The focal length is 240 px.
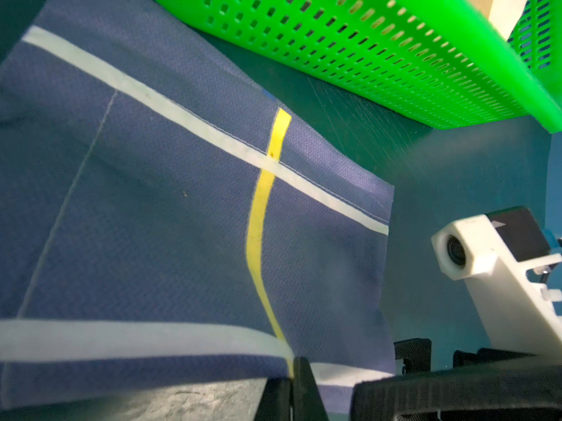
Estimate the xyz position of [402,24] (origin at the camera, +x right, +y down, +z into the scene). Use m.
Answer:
(0.062, -0.088, 0.117)

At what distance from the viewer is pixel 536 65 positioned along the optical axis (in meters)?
0.20

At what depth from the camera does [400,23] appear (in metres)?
0.12

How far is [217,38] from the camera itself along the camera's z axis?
5.61 inches

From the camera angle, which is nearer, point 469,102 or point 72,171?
point 72,171

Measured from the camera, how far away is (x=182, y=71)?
0.13 meters

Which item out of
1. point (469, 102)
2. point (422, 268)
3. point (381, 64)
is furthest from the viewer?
point (422, 268)

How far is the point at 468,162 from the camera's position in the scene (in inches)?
11.01

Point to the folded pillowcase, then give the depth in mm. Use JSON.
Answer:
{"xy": [180, 218], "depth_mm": 118}

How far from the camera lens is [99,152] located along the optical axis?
0.353 ft

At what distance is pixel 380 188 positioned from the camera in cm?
19.5

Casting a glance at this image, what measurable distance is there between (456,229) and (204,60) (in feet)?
0.53

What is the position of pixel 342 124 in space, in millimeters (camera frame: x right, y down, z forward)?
(49, -63, 185)

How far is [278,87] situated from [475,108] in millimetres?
173

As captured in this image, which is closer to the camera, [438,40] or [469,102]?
[438,40]

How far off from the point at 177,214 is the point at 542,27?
33.6 cm

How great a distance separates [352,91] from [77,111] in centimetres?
17.3

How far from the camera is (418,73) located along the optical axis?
155mm
